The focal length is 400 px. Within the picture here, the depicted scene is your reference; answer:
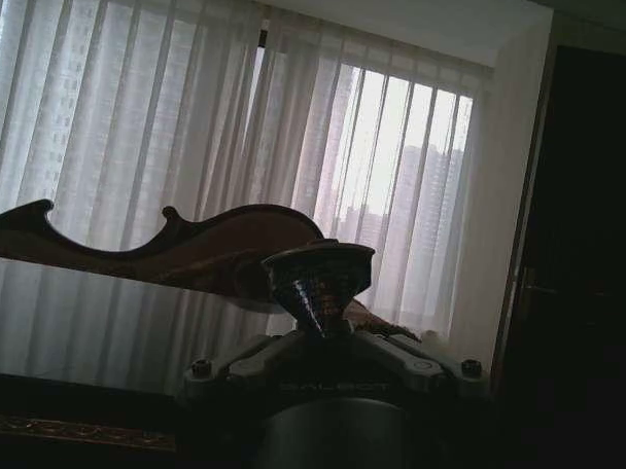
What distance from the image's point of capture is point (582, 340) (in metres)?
1.719

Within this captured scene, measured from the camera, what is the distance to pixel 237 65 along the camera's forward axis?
2455 mm

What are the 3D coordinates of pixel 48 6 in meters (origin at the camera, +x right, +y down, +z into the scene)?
(-1.516, -1.311, 2.246)

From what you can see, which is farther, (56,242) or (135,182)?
(135,182)

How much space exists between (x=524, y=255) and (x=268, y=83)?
1750 mm

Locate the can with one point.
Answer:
[319,274]

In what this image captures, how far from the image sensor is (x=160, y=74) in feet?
7.752

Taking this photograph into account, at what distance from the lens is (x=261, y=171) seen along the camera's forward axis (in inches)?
98.17

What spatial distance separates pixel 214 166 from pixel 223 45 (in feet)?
2.436

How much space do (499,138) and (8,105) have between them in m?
2.691

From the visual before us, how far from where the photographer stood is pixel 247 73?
2.468m

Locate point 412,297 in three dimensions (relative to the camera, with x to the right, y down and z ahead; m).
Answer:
(0.652, 0.416, 2.671)

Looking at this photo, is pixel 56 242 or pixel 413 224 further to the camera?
pixel 413 224

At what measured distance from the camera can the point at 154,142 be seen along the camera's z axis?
2359 millimetres

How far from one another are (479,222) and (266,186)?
124.2 cm

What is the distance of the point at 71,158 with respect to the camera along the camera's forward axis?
227.0 cm

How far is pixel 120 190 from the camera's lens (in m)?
2.324

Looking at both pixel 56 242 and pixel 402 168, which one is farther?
pixel 402 168
